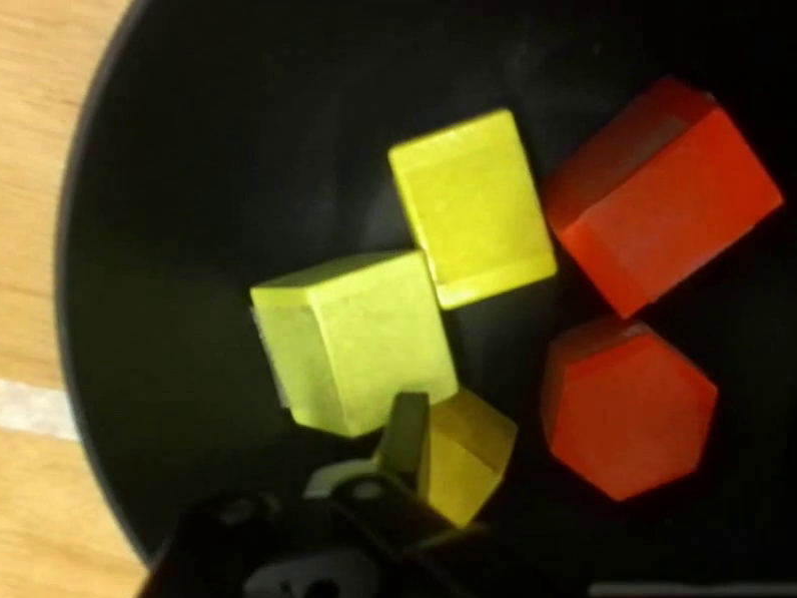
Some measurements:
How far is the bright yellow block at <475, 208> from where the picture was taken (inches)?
6.3 inches
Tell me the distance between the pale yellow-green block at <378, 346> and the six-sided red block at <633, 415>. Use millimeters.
60 millimeters
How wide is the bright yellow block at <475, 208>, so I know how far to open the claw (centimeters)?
2.9 centimeters
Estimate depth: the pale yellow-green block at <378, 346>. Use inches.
6.3 inches
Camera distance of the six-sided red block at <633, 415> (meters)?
0.167 meters
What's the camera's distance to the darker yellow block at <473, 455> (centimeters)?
16.8 centimeters
